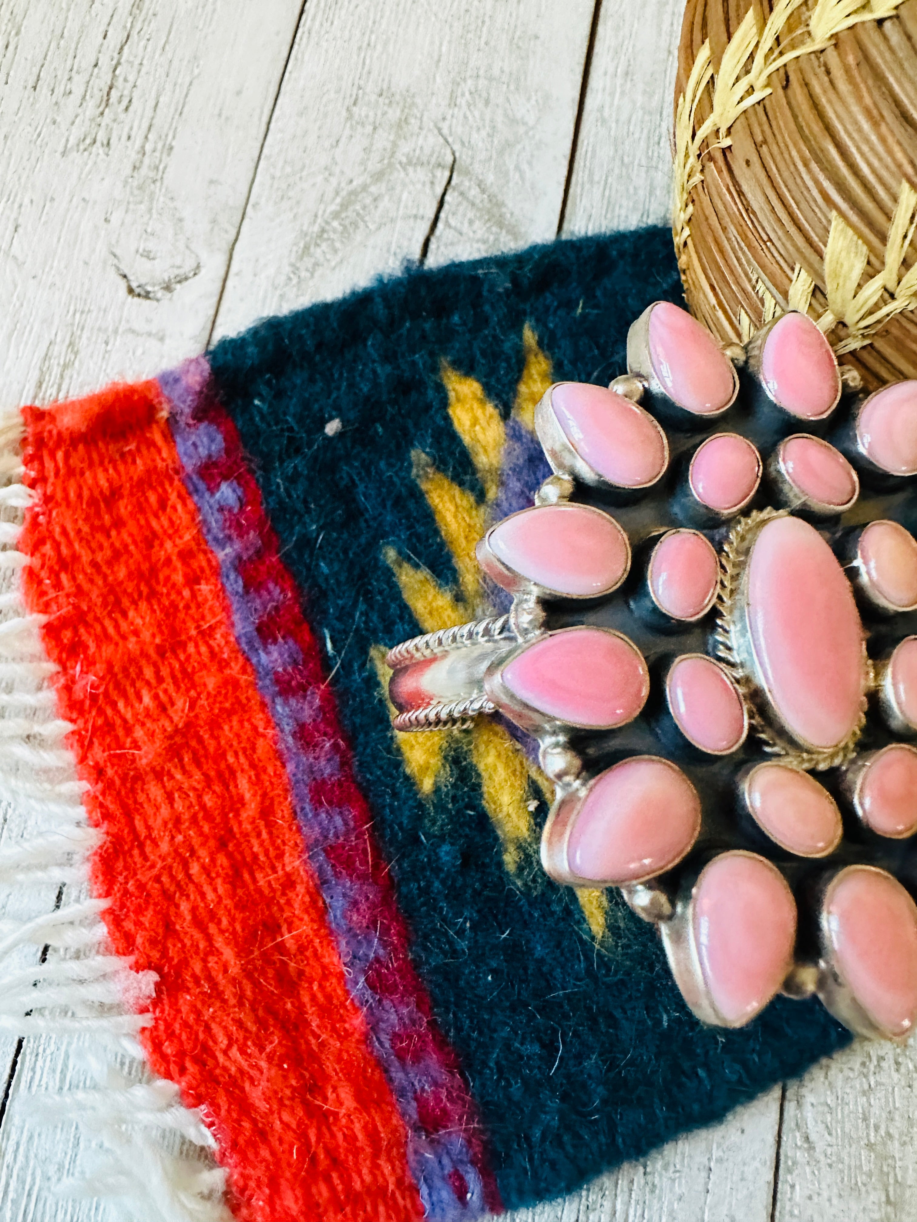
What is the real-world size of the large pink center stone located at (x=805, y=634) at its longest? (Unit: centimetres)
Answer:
2.6 cm
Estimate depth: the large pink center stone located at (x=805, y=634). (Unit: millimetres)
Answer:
156 mm
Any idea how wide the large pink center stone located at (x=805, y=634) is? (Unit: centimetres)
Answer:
1.2 cm
